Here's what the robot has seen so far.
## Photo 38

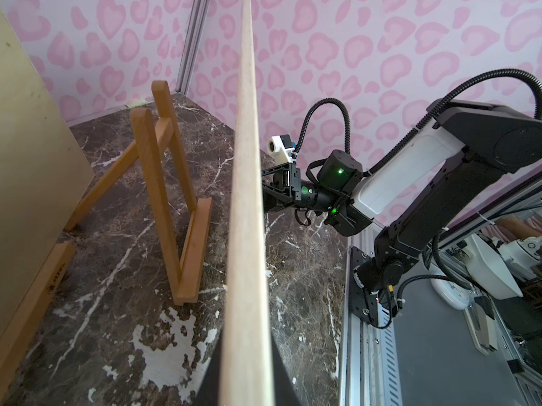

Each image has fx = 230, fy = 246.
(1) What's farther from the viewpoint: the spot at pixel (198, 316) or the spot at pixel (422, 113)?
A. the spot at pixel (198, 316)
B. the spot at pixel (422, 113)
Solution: B
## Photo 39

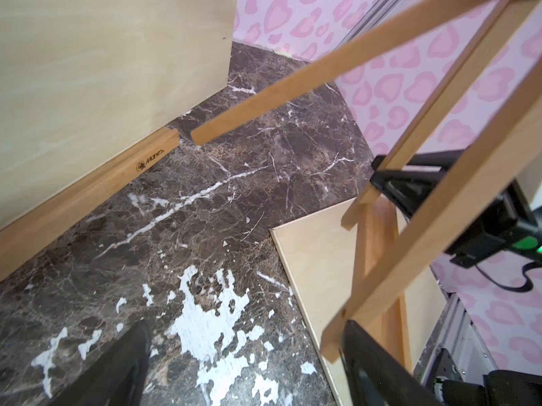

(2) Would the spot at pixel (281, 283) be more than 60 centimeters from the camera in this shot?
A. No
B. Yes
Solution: A
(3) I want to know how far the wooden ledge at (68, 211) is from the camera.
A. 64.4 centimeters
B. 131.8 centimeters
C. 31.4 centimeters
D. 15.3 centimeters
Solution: D
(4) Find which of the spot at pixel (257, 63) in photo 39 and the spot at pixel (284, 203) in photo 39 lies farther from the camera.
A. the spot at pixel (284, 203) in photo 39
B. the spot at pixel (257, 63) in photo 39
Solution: B
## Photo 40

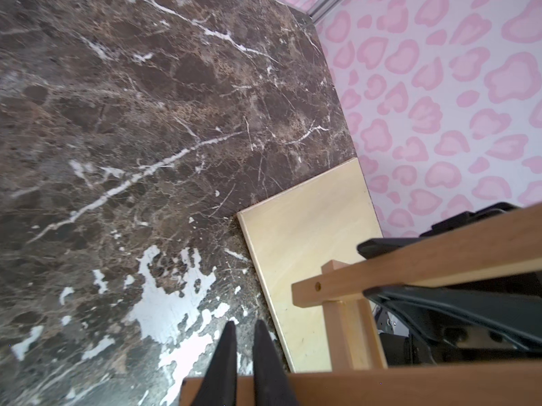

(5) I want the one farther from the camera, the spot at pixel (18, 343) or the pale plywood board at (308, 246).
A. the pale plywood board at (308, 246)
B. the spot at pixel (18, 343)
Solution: A
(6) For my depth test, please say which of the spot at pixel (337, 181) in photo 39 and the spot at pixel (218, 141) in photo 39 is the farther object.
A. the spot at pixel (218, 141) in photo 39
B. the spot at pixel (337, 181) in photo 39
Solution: B
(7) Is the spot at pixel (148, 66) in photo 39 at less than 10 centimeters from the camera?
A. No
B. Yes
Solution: A
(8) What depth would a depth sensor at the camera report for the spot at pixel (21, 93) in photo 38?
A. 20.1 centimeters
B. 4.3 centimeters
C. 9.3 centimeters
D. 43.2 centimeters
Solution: A
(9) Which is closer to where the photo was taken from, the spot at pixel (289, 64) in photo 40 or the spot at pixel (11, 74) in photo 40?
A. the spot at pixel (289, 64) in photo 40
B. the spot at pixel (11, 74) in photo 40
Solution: B
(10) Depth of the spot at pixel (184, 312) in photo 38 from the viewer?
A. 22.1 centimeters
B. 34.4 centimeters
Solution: B
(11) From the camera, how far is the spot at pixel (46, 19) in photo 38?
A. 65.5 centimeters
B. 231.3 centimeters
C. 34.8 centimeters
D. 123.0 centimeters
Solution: C
